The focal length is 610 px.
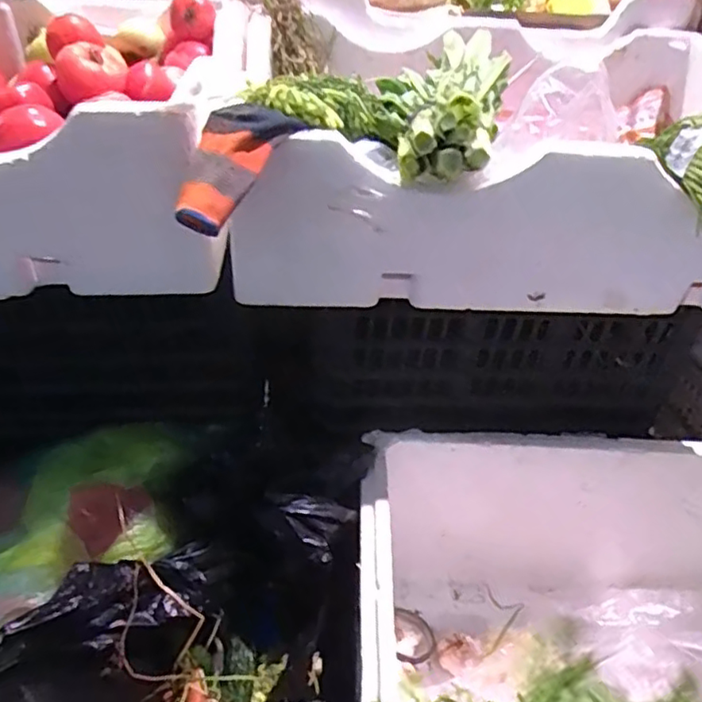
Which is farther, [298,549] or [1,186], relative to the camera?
[298,549]

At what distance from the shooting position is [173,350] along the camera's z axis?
74.4 cm

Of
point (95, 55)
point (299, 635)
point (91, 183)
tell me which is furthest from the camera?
point (299, 635)

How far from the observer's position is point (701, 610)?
75.7cm

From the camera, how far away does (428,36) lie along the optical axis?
2.594ft

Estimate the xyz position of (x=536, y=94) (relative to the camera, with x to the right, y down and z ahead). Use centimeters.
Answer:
(14.2, -19.7, 46.5)

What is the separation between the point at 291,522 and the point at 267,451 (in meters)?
0.14

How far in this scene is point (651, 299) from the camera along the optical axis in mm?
567

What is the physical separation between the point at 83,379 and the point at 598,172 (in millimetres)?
628

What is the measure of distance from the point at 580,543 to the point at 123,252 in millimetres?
706

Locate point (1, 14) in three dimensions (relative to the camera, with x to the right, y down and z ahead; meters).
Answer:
(-0.465, -0.447, 0.809)

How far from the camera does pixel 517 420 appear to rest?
0.79 m

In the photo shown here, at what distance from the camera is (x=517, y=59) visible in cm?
76.5

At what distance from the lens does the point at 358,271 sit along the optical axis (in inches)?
21.30

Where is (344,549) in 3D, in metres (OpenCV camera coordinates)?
(-0.008, 0.227, 0.696)

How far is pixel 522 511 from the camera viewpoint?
2.701ft

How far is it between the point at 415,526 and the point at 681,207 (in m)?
0.52

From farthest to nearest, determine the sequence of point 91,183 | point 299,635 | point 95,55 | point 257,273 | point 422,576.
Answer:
point 422,576 → point 299,635 → point 95,55 → point 257,273 → point 91,183

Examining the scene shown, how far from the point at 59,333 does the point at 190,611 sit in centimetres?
35.5

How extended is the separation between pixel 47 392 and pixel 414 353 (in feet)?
1.54

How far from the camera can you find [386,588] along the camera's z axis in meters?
0.58

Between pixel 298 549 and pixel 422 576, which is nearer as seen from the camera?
pixel 298 549

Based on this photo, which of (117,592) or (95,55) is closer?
(117,592)
